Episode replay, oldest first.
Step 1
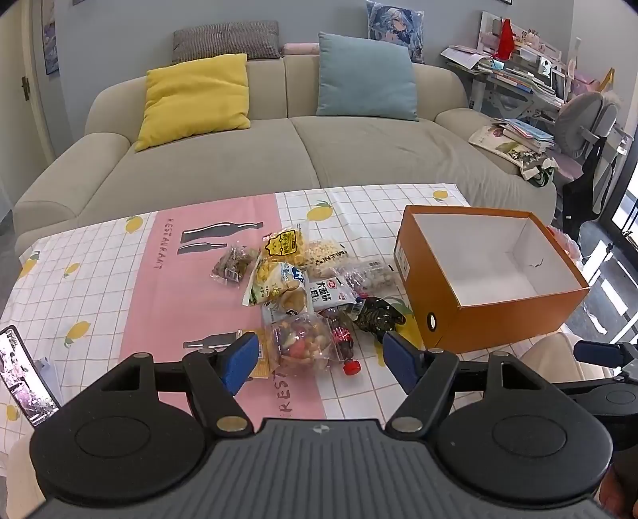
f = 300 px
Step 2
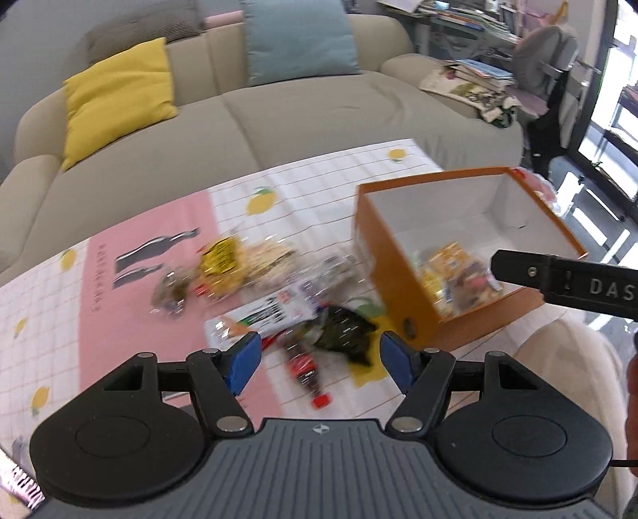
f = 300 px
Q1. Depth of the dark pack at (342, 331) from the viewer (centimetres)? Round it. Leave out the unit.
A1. 35

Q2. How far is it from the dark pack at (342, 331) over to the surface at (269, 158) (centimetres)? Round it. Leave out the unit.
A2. 47

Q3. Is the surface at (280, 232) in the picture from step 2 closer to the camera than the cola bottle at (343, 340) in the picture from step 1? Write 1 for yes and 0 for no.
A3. 0

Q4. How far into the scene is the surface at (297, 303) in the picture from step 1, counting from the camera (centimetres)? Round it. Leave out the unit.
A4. 39

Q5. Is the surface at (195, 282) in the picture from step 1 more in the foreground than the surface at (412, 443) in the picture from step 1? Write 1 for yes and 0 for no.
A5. 0

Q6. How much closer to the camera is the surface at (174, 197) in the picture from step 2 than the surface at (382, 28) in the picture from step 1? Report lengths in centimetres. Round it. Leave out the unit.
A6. 53

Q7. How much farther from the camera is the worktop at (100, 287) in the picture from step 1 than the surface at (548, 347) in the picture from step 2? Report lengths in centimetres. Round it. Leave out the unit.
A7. 21

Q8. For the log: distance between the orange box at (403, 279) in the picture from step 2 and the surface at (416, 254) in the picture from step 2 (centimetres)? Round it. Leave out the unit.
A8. 15

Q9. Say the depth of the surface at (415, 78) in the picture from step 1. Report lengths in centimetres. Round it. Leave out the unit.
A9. 122

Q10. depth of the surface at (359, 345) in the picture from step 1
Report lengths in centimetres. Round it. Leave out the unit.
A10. 41

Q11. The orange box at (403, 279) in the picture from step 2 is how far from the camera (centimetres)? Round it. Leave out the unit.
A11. 31

